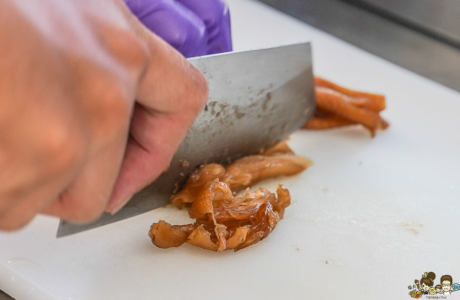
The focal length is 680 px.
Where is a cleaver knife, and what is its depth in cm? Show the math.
Position in the image: (232, 118)
Edges: (56, 235), (310, 52)
Size in the image = sqrt((310 - 56)^2 + (235 - 52)^2) = 313 px
True size: about 18.0 cm
Distance from the camera = focal length * true size / size in the image = 680 * 18.0 / 313 = 39.1 cm
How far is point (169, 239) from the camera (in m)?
0.33
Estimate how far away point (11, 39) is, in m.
0.21
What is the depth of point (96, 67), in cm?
22.3
